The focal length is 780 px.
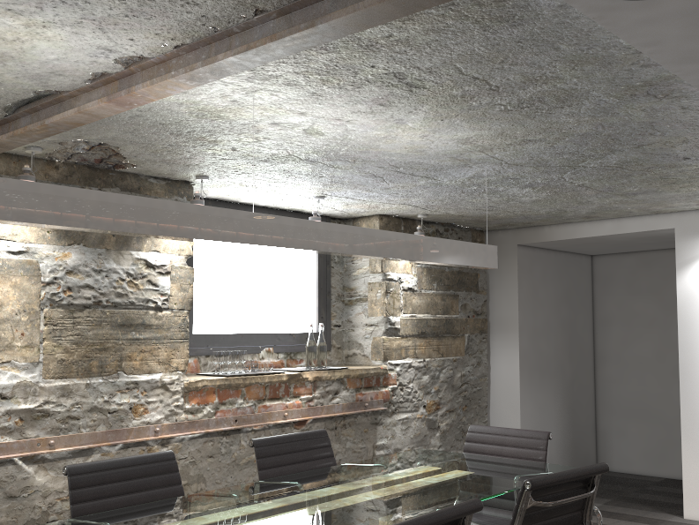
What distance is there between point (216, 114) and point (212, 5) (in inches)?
40.2

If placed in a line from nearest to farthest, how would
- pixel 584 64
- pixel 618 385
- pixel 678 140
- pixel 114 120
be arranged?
pixel 584 64 → pixel 114 120 → pixel 678 140 → pixel 618 385

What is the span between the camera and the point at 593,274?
7.32 meters

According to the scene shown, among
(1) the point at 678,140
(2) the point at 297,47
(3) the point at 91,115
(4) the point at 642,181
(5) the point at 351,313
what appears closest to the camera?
(2) the point at 297,47

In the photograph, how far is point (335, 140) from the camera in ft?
11.2

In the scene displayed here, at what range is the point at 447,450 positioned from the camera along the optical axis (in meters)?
5.93

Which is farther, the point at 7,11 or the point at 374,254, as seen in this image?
the point at 374,254

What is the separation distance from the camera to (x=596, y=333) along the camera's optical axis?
23.8 ft

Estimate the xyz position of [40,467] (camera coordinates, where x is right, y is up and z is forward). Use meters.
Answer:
(-1.43, -0.95, 3.68)

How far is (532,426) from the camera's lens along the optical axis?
6.37 meters

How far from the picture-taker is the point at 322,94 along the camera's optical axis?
2.74 meters

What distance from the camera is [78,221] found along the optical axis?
7.31 feet

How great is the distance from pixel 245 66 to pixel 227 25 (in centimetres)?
12

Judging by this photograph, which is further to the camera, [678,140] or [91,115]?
[678,140]

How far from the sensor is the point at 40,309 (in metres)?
3.72

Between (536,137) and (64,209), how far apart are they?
1980 millimetres

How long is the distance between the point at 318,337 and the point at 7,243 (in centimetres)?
211

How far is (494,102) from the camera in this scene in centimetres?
282

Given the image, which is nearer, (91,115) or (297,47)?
(297,47)

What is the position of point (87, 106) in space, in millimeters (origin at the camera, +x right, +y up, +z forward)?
(-853, 509, 2604)

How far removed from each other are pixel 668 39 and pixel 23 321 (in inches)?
118

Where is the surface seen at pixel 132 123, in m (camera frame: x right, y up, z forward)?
(-0.85, 0.55, 3.12)

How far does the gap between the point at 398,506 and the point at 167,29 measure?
5.71 ft
